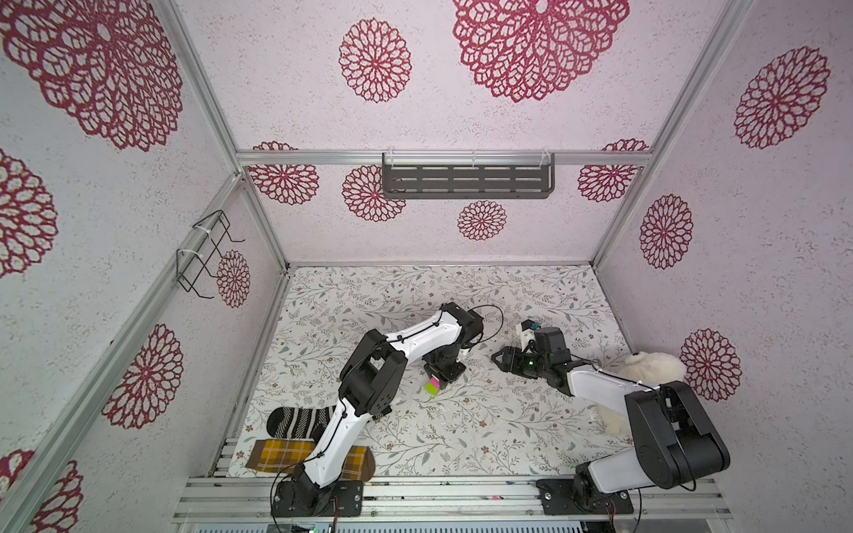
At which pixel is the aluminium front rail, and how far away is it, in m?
(241, 501), 0.767 m
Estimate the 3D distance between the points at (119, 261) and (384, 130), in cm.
66.4
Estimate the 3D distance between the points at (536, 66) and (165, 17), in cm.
82.0
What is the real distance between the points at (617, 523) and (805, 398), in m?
0.435
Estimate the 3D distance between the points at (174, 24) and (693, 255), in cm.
131.7
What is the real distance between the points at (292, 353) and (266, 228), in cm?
44.4
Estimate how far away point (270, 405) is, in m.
0.902
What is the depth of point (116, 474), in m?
0.607
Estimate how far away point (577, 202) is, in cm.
108.6
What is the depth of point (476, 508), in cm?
74.7
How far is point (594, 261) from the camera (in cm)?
126.1
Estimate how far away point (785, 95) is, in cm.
62.3
